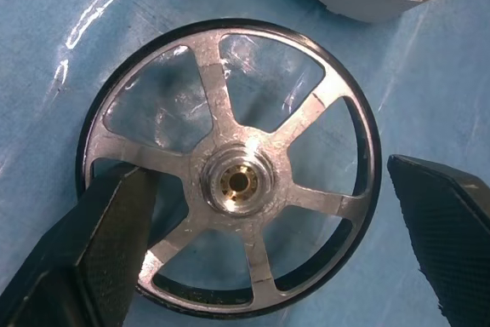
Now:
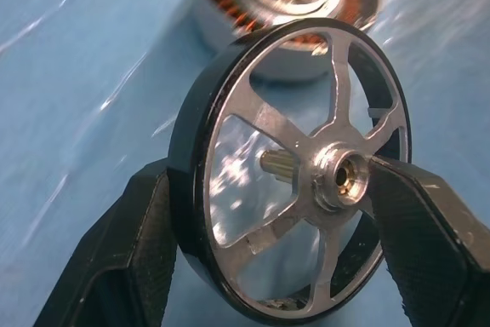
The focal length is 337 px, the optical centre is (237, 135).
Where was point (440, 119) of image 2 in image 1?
[456, 106]
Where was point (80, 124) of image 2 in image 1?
[56, 31]
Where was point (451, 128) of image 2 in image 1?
[463, 118]
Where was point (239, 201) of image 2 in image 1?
hidden
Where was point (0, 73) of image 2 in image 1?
out of view
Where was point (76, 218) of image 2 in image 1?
[49, 164]
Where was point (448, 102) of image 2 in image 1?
[468, 89]
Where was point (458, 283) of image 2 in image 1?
on the gripper
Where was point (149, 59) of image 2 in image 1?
out of view
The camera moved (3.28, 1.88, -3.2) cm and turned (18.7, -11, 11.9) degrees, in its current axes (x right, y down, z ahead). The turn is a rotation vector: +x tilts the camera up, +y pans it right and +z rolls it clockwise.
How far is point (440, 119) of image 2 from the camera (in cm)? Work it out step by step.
In image 1: (456, 106)
Lens distortion: small
With the camera's turn undone = (456, 106) rotated by (-18.7, 11, -11.9) degrees = (562, 161)
Parallax in x = 562 - 440 = 122 px
Pixels from centre = 562 - 237 = 325 px
Depth = (focal length · move right - pixels from centre · move ahead) / parallax = (337 · 3.28 - 325 · (-3.2)) / 122 = (1105.36 - (-1040)) / 122 = 2145.36 / 122 = 17.6 cm
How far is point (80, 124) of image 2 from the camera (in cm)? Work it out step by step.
In image 1: (56, 31)
Lens distortion: small
With the camera's turn undone = (56, 31) rotated by (-18.7, 11, -11.9) degrees = (131, 176)
Parallax in y = 176 - 124 = 52 px
Pixels from centre = 176 - 135 = 41 px
Depth = (focal length · move down - pixels from centre · move ahead) / parallax = (337 · 1.88 - 41 · (-3.2)) / 52 = (633.56 - (-131.2)) / 52 = 764.76 / 52 = 14.7 cm
